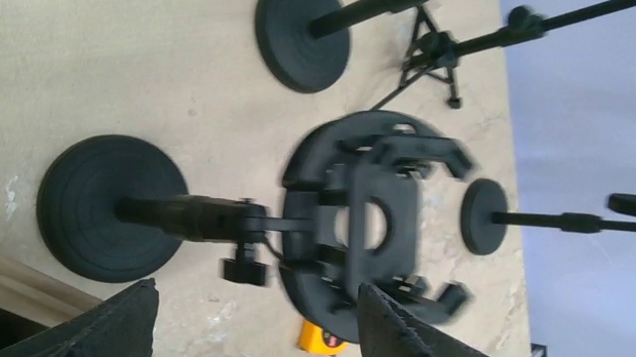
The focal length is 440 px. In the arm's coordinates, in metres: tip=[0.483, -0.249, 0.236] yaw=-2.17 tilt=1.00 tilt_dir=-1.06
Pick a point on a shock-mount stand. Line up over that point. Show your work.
Shock-mount stand: at (436, 52)
Going straight down, the gripper lands at: (103, 252)
Offset right in the image ≈ 0.313 m
Offset up in the image ≈ 0.199 m
Image right, in the arm's axes = (cos(yaw), sin(yaw)) = (cos(-2.17), sin(-2.17)) = (-0.564, -0.826)
Image up, in the arm's axes = (-sin(yaw), cos(yaw)) = (0.826, -0.564)
Move = offset right × image right + offset up × image up = 0.313 × (-0.564, -0.826) + 0.199 × (0.826, -0.564) = (-0.012, -0.371) m
Goal = tip + move = (0.483, -0.249) + (-0.012, -0.371) = (0.471, -0.620) m
Distance to move = √((-0.012)² + (-0.371)²) = 0.371 m
Lined up already (within 0.02 m)? 0.371 ≥ 0.02, so no
